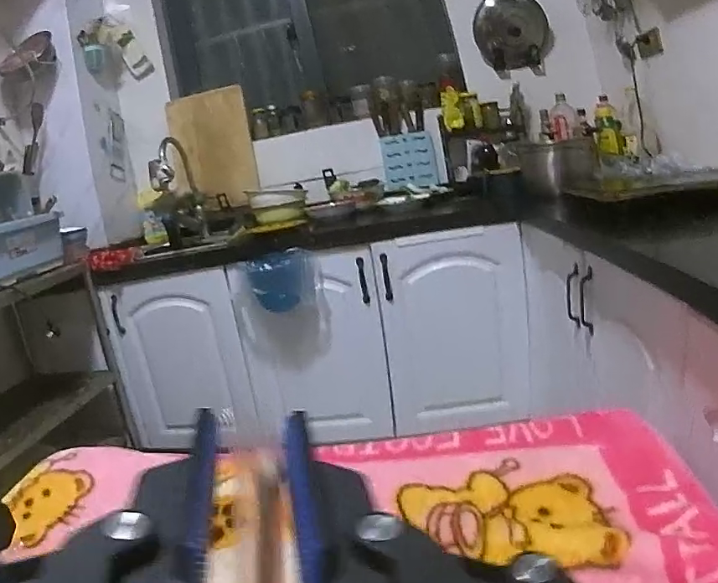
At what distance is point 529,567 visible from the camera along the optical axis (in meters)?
0.07

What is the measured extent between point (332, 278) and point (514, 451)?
916mm

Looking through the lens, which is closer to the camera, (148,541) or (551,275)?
(148,541)

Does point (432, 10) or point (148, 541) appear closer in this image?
point (148, 541)

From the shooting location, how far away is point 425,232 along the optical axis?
135.1 cm

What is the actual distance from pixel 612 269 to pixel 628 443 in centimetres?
34.5

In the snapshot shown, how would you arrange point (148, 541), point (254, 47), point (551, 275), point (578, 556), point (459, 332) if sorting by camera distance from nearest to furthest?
point (148, 541) < point (578, 556) < point (551, 275) < point (459, 332) < point (254, 47)

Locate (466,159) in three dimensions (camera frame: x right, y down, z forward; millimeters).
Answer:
(386, -454, 1737)

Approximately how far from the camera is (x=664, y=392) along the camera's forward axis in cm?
59.7

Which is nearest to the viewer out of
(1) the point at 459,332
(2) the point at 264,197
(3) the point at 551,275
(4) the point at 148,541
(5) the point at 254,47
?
(4) the point at 148,541

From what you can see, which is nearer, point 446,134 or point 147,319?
point 147,319

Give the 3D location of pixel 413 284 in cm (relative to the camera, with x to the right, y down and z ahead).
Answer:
(14.7, -1.9, 138.1)

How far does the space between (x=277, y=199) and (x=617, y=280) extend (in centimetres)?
123.9

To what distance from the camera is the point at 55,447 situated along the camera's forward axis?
4.168 feet

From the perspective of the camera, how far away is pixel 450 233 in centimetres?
134.5

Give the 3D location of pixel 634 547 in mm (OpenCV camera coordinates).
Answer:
(241, 204, 345)

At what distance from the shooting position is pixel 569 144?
127.3 centimetres

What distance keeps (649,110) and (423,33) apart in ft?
2.97

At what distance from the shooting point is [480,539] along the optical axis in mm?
406

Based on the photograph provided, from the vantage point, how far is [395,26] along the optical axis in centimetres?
182.3

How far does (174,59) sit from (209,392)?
1.37 m

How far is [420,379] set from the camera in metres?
1.45

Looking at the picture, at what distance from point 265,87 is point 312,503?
6.857 feet
